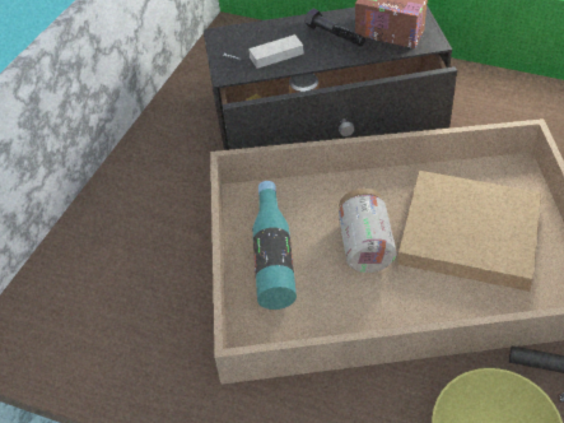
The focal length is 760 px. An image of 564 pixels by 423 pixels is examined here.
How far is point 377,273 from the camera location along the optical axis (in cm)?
122.2

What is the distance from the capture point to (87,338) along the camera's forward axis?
1.186 m

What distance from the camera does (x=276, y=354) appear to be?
42.30 inches

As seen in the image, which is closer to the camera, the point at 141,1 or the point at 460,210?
the point at 460,210

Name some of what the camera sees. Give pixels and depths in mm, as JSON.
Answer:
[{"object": "box", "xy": [390, 15], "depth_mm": 1310}, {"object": "jar", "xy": [366, 231], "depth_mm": 1178}, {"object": "bolt", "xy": [332, 27], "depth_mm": 1358}]

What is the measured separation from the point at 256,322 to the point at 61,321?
30.0 centimetres

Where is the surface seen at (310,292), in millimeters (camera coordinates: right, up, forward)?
(46, -127, 1208)

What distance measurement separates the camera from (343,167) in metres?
1.364

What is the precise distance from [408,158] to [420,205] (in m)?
0.130

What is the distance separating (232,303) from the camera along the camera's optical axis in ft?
3.951

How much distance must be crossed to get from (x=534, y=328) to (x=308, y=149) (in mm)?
483

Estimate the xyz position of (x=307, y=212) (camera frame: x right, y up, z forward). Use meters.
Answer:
(0.045, -0.001, 1.315)

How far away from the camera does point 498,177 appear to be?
133.9cm

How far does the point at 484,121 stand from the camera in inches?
56.68

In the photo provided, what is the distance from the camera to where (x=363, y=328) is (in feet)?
3.804

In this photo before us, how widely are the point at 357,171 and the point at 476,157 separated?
225 mm
